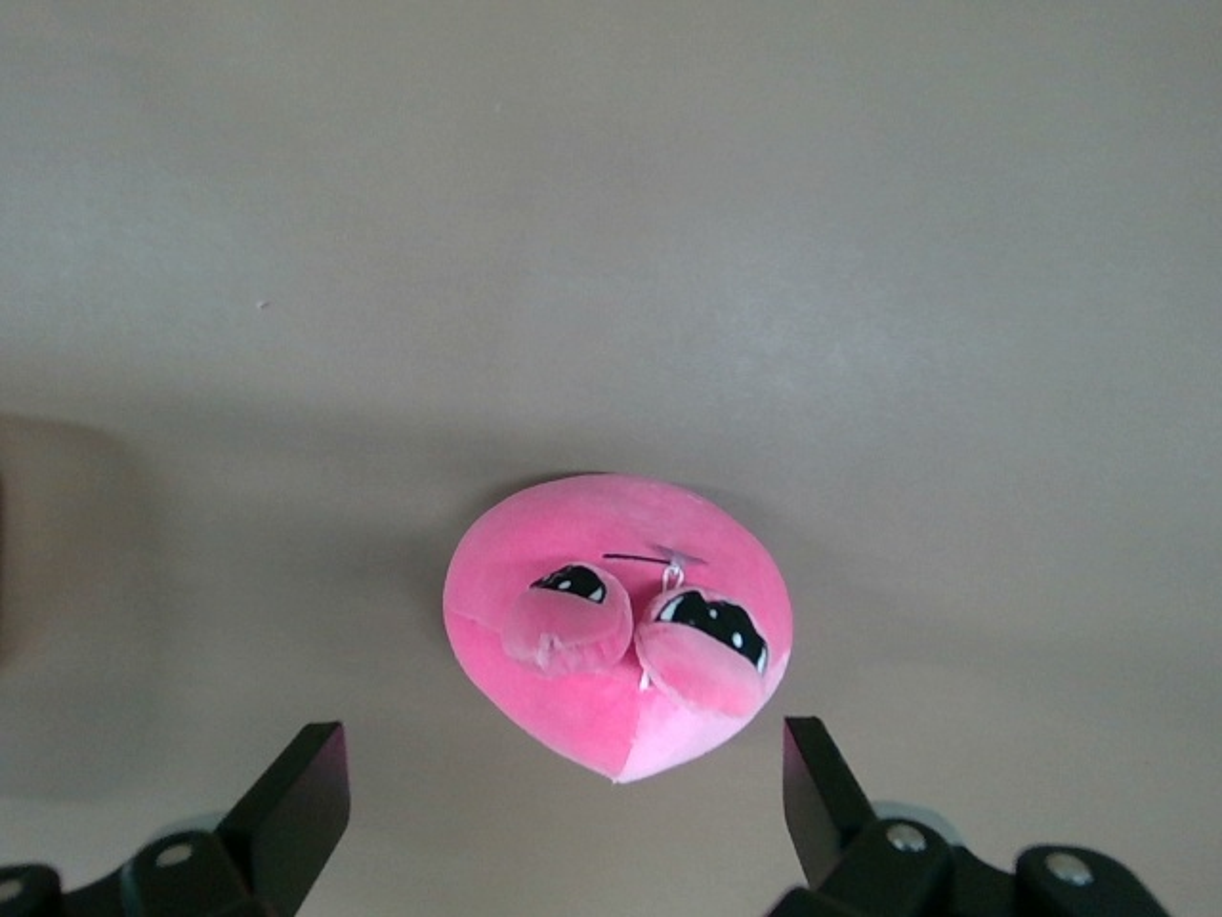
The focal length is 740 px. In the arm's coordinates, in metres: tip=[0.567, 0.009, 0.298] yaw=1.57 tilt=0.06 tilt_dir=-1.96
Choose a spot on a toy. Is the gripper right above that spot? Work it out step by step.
Toy: at (621, 619)
Where the gripper would land: (606, 567)
Offset right in the image: about 0.007 m
Offset up in the image: about -0.014 m
Image right, in the arm's axes = (cos(yaw), sin(yaw)) = (cos(1.57), sin(1.57)) = (0.001, 1.000)
Image up, in the arm's axes = (-sin(yaw), cos(yaw)) = (-1.000, 0.001)
Move = offset right * image right + offset up * image up = 0.007 * (0.001, 1.000) + (-0.014) * (-1.000, 0.001) = (0.014, 0.007) m
New position = tip + move = (0.567, 0.009) + (0.014, 0.007) = (0.581, 0.016) m
Length of the move = sqrt(0.014^2 + 0.007^2) = 0.016 m
Lined up (within 0.02 m)? 0.016 < 0.02, so yes
